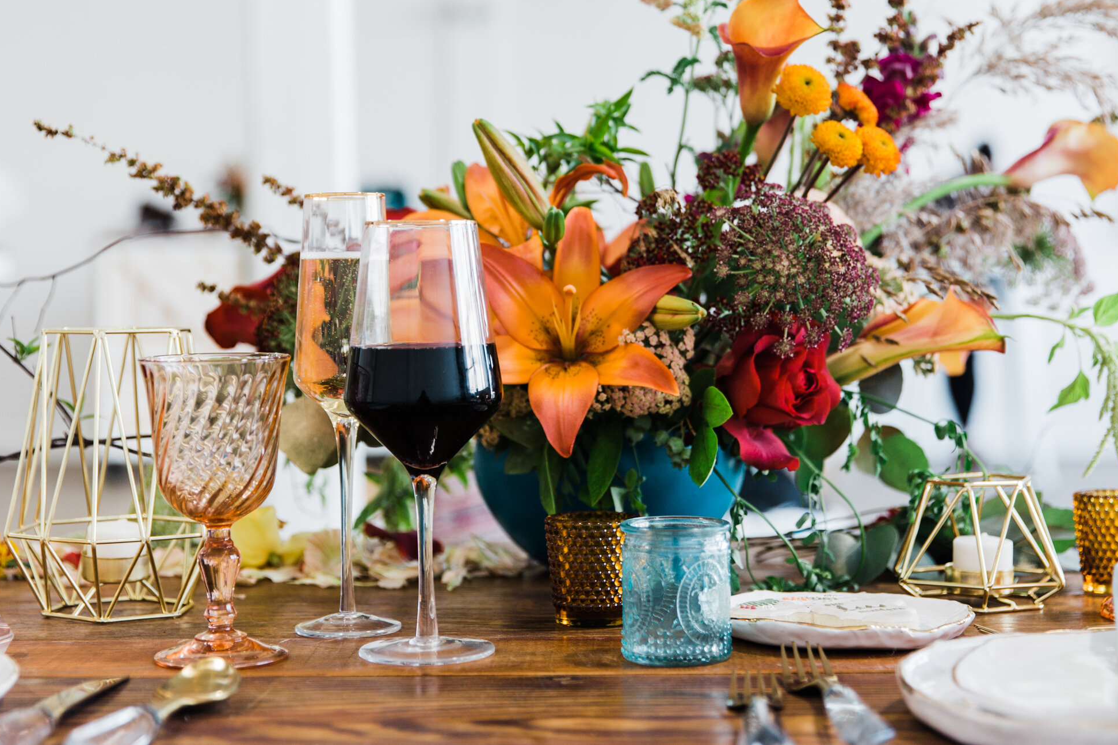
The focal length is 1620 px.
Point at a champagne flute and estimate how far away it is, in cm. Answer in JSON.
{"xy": [329, 366], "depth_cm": 90.3}
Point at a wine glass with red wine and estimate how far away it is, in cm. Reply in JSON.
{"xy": [423, 383], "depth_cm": 80.5}
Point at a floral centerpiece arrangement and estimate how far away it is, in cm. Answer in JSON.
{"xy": [768, 249], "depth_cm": 89.3}
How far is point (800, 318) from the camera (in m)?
0.904
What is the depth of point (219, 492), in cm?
82.7
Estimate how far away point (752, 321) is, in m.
0.910
